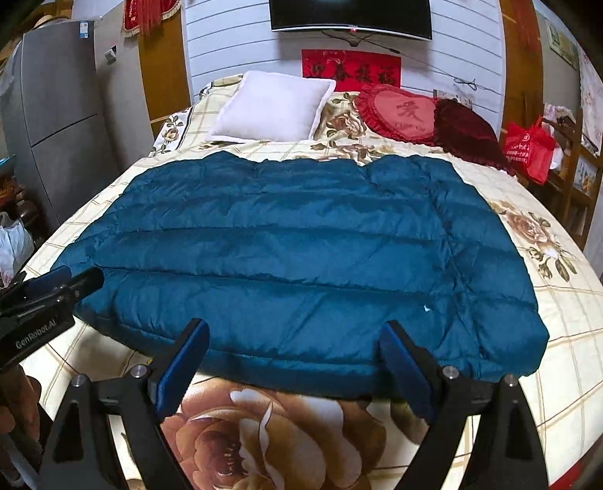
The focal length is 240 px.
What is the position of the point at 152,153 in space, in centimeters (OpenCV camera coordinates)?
(-65.5, -42.0, 85.3)

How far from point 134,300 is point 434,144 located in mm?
1163

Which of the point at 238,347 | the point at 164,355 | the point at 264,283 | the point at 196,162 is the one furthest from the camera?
the point at 196,162

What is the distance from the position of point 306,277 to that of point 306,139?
2.450ft

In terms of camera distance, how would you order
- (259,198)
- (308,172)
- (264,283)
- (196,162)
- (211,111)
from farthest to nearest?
1. (211,111)
2. (196,162)
3. (308,172)
4. (259,198)
5. (264,283)

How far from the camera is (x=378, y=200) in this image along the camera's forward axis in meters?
0.226

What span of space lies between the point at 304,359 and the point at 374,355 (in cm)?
4.4

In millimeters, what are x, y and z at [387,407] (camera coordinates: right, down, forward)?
(70, 127, 147)

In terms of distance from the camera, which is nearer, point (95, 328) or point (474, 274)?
point (474, 274)

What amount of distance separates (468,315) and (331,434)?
13.6cm

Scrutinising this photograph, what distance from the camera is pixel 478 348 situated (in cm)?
12.1

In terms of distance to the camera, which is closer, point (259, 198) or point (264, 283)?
point (264, 283)

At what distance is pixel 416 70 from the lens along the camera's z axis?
33.42 inches

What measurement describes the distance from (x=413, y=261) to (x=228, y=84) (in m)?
1.168

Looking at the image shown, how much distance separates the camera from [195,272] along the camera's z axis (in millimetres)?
176

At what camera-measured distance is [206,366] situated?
156mm

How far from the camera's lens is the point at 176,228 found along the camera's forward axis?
0.724 feet

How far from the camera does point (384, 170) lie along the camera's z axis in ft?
0.962

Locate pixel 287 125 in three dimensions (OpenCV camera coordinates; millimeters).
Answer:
(-45, -424, 764)

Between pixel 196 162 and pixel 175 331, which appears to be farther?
pixel 196 162

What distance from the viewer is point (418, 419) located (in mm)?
134

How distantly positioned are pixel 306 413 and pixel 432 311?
4.77 inches

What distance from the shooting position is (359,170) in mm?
310
